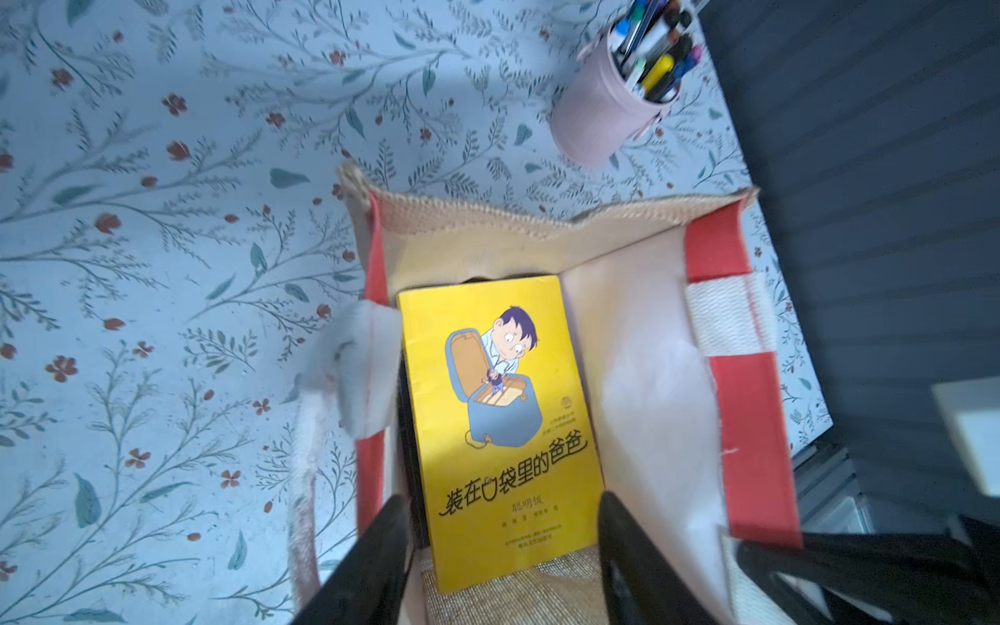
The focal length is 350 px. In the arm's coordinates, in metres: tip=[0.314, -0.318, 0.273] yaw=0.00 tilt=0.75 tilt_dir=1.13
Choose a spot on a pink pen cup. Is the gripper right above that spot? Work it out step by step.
Pink pen cup: pixel (602, 115)
Going straight down, the gripper lands at: (417, 436)
Gap right in the picture: about 0.183 m
Gap up in the picture: about 0.289 m
Picture right, in the arm's axes = (cos(yaw), sin(yaw)) = (cos(0.00), sin(0.00)) = (1.000, 0.000)
Picture up, in the arm's axes = (-sin(yaw), cos(yaw)) = (0.000, 1.000)
Move = gap right * picture right + gap up * picture up = 0.183 * (1.000, 0.000) + 0.289 * (0.000, 1.000) = (0.183, 0.289) m
New position = tip + move = (0.314, -0.318) + (0.183, 0.289) = (0.497, -0.029) m
Length of the move = sqrt(0.183^2 + 0.289^2) = 0.342 m
Lined up (within 0.02 m)? 0.342 >= 0.02, so no
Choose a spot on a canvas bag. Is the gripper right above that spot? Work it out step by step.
Canvas bag: pixel (661, 285)
Going straight down, the gripper lands at: (417, 436)
Gap right in the picture: about 0.130 m
Gap up in the picture: about 0.086 m
Picture right, in the arm's axes = (cos(yaw), sin(yaw)) = (cos(0.00), sin(0.00)) = (1.000, 0.000)
Picture up, in the arm's axes = (-sin(yaw), cos(yaw)) = (0.000, 1.000)
Move = gap right * picture right + gap up * picture up = 0.130 * (1.000, 0.000) + 0.086 * (0.000, 1.000) = (0.130, 0.086) m
New position = tip + move = (0.314, -0.318) + (0.130, 0.086) = (0.444, -0.232) m
Length of the move = sqrt(0.130^2 + 0.086^2) = 0.156 m
Lined up (within 0.02 m)? 0.156 >= 0.02, so no
